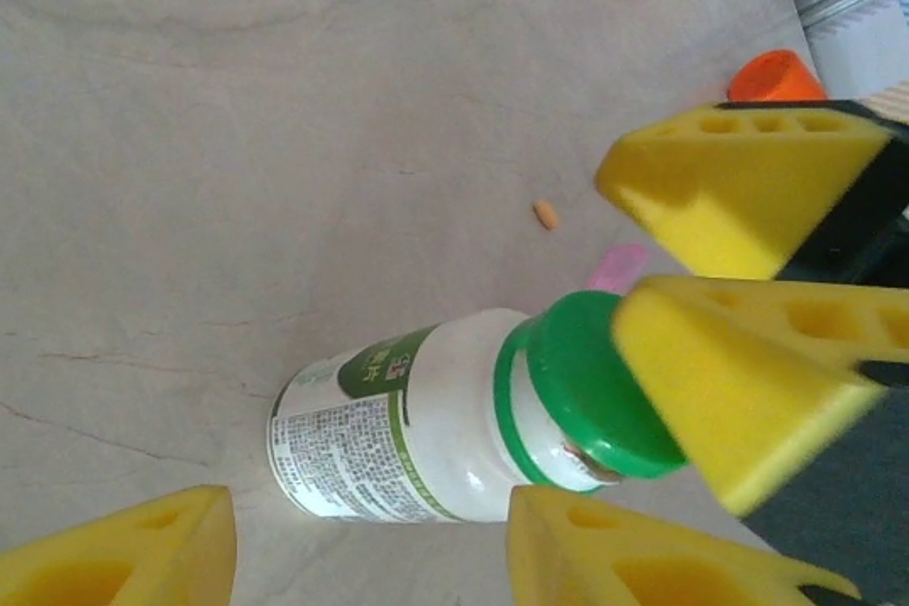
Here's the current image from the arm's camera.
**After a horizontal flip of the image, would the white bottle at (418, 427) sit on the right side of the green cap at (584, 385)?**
Yes

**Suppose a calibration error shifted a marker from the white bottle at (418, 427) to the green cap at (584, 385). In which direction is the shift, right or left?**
Right

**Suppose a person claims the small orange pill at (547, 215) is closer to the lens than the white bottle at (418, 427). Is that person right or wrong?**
Wrong

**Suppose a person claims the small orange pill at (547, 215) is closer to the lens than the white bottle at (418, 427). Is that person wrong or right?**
Wrong

